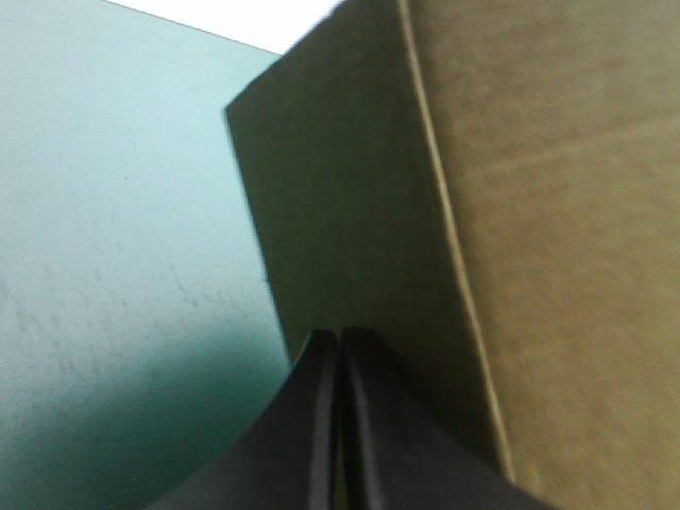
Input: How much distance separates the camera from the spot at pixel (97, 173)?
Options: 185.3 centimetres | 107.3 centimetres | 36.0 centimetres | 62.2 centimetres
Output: 36.0 centimetres
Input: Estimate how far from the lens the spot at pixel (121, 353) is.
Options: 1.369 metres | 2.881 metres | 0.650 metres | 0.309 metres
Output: 0.309 metres
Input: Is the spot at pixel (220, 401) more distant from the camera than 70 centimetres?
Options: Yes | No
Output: No
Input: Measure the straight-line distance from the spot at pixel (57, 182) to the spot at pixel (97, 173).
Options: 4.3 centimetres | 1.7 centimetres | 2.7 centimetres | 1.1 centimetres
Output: 2.7 centimetres
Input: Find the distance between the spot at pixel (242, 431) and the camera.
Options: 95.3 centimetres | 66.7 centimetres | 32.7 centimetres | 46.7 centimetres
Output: 32.7 centimetres
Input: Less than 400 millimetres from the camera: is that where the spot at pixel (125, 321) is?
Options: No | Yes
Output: Yes
